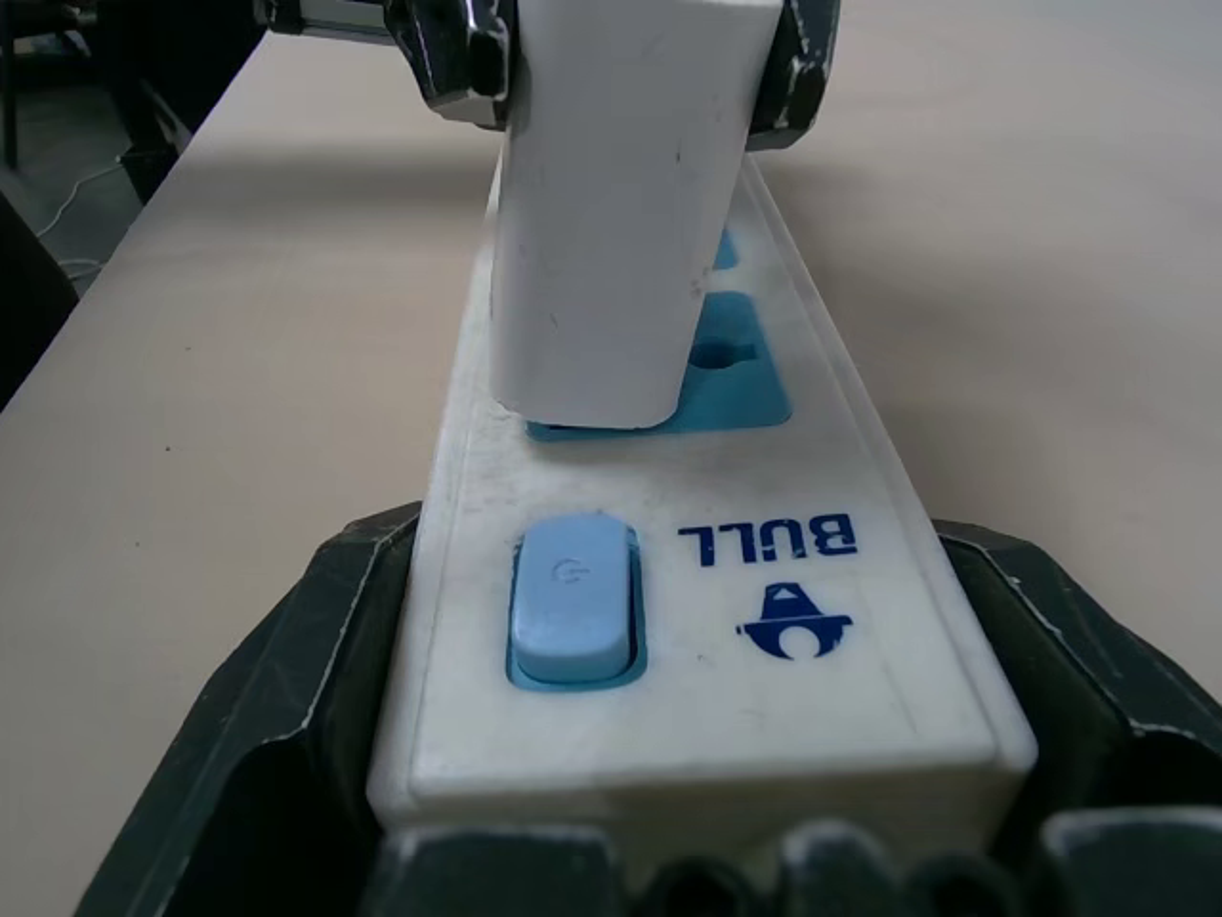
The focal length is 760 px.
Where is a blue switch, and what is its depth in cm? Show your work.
Position in the image: (569, 616)
Edge pixels: (514, 598), (631, 598)
Apparent span = 631 − 514 = 117 px
Physical span ≈ 1.1 cm
Distance from the camera = focal length × physical span / apparent span = 760 × 1.1 / 117 = 7.1 cm
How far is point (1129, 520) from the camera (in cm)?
13.0
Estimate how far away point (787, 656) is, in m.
0.07
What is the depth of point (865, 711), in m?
0.06
